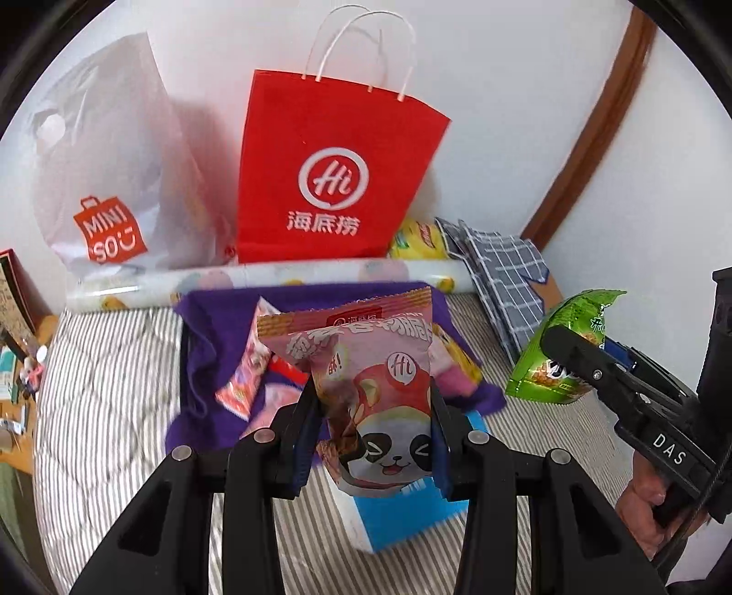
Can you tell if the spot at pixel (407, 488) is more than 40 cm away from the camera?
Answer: no
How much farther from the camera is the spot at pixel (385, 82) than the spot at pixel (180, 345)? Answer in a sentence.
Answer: Behind the spot at pixel (180, 345), at a greater camera distance, sits the spot at pixel (385, 82), by 7.0 cm.
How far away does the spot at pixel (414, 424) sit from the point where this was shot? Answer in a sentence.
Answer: The spot at pixel (414, 424) is at a depth of 8.3 cm.
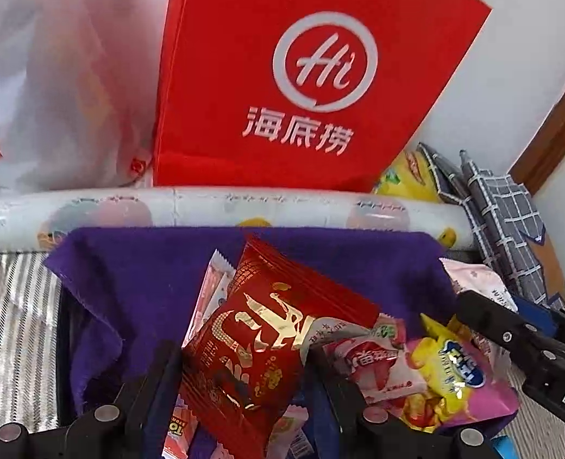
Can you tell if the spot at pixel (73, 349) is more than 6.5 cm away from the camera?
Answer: yes
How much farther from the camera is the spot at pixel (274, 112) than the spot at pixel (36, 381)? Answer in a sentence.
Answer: Behind the spot at pixel (36, 381), at a greater camera distance, sits the spot at pixel (274, 112), by 11.2 cm.
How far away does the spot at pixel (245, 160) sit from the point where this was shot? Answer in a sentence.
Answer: The spot at pixel (245, 160) is at a depth of 28.3 cm.
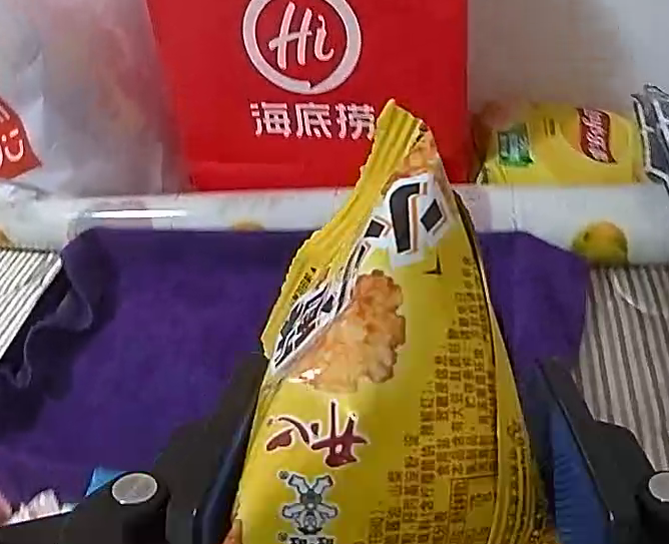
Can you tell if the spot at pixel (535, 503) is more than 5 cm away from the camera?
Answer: yes
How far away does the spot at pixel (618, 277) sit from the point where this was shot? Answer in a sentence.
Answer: The spot at pixel (618, 277) is at a depth of 40.5 cm.
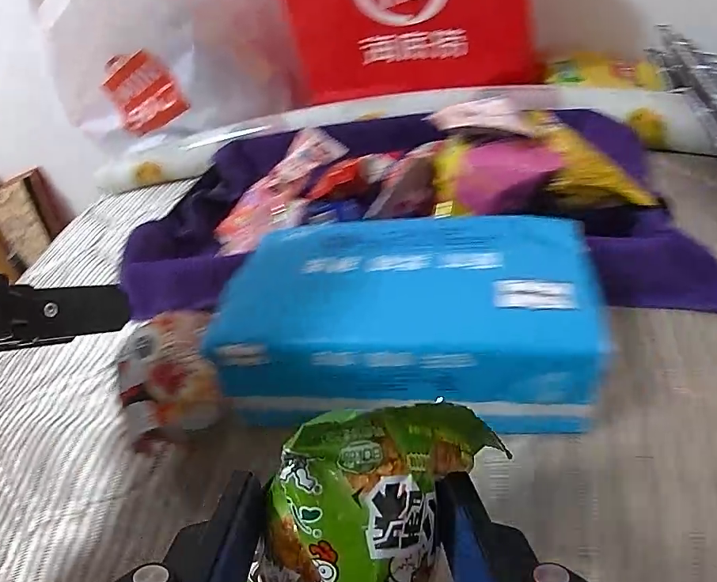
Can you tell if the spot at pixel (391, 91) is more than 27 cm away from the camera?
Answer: yes
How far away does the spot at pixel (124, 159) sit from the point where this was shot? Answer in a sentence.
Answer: The spot at pixel (124, 159) is at a depth of 50.4 cm.
